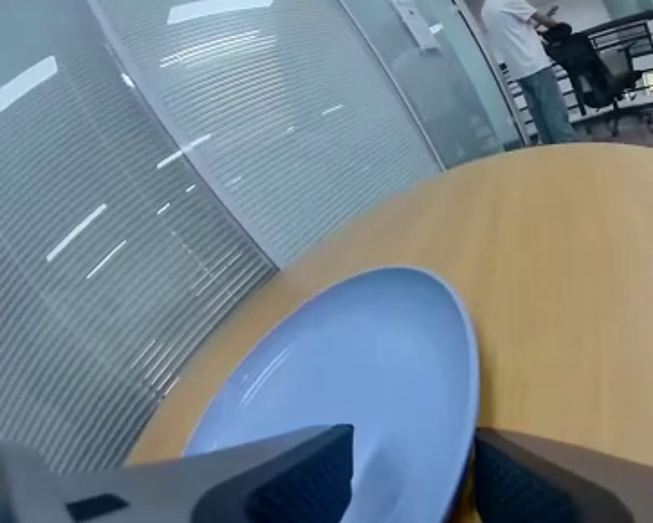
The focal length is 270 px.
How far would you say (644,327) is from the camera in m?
0.060

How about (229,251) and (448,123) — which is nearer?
(229,251)

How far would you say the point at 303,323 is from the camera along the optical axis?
0.664 ft

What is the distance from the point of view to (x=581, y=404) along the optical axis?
63 millimetres

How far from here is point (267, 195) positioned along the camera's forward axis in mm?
935

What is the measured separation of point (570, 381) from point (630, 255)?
0.087 meters

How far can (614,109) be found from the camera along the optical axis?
1.439 m

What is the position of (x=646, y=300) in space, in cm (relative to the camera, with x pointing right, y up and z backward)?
(13.9, -1.3, -6.6)

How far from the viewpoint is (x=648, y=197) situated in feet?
0.329

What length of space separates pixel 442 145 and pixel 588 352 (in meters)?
1.719

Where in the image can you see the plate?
(359, 388)

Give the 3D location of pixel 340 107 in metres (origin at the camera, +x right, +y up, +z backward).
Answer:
(0.030, 0.665, -1.136)

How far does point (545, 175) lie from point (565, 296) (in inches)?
7.49

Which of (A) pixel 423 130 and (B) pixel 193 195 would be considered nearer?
(B) pixel 193 195

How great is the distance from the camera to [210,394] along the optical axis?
15.42 inches

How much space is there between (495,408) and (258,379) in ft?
0.552

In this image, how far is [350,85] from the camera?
118.3cm

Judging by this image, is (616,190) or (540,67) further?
(540,67)
